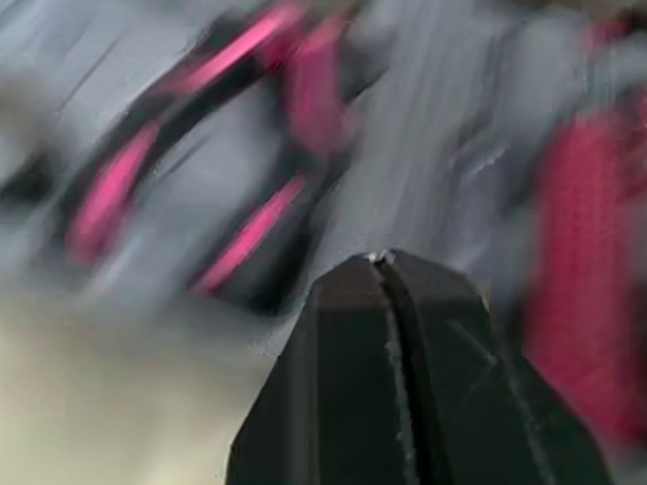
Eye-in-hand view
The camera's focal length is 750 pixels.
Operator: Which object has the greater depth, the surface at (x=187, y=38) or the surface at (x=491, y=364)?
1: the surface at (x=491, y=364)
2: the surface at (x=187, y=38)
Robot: 2: the surface at (x=187, y=38)
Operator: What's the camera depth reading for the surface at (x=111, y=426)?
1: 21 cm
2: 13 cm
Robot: 2: 13 cm
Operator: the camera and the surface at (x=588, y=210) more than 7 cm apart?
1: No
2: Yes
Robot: 2: Yes
